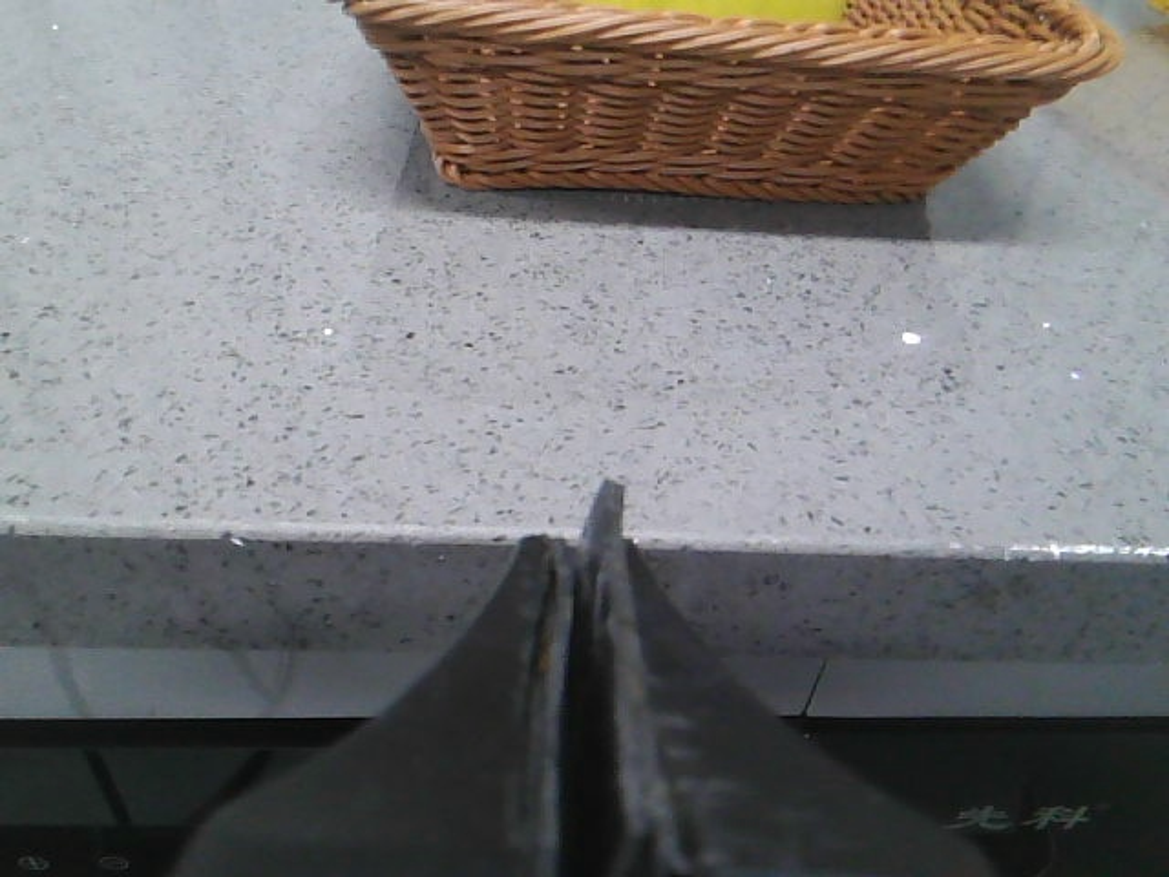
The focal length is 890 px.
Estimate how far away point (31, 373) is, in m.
0.21
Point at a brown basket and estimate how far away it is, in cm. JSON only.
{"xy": [534, 92], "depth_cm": 26.7}
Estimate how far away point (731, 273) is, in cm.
27.7
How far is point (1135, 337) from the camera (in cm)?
26.5
